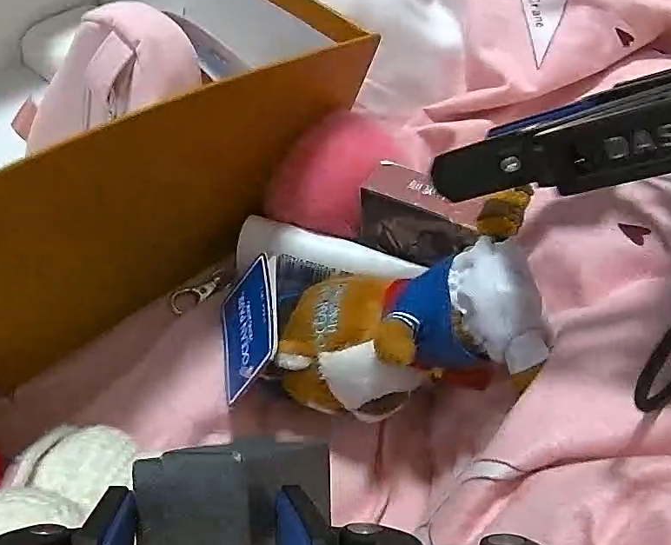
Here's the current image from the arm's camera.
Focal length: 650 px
Input: depth from camera for the spot at (297, 102)
(in centimetres) Number only.
Output: 29
Input: How far is the blue shirt at (413, 315) from me, looking through this camera? (in centimetres) Number only. Answer "None" if you can't see it.
Output: 24
Input: Length of the straight line joining the spot at (559, 289) and the brown carton at (415, 202)? (in centimetres) Number only. Answer "None" if you can't see it.
Output: 7
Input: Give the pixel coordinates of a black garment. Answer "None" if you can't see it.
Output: None
